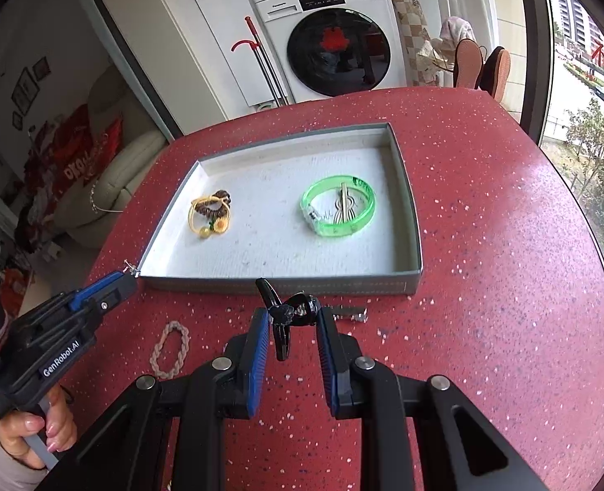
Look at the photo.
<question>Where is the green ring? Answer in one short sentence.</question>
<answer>The green ring is in the shallow open box on the table.</answer>
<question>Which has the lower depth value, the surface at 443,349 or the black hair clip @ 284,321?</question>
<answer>The black hair clip @ 284,321.</answer>
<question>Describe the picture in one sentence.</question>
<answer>A gripper holds a small black clip over a speckled table with a shallow box of small accessories, while a hand holds another gripper at the left and a washing machine stands in the background.</answer>
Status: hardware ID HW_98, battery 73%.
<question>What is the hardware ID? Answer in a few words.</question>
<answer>HW_98</answer>
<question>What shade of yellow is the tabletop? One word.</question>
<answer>Red</answer>
